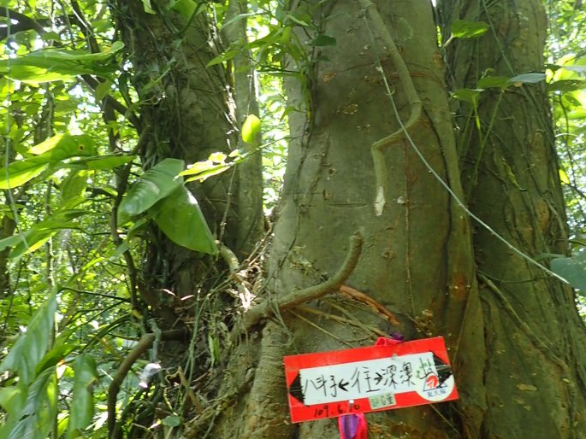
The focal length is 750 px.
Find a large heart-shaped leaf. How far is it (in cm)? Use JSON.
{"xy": [32, 342], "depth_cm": 117.2}
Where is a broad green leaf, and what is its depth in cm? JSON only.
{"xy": [52, 65], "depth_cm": 126.4}
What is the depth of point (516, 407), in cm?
122.1
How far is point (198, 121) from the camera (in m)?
1.63
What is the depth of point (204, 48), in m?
1.71
